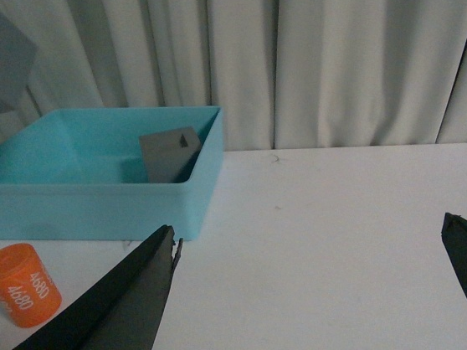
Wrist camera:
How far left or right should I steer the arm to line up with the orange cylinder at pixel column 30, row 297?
25.0 centimetres to the left
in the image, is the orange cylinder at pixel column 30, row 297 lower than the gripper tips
yes
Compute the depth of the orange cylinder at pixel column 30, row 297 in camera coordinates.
33.5 centimetres
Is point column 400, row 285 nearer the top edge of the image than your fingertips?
no
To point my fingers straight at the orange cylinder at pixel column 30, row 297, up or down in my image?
down
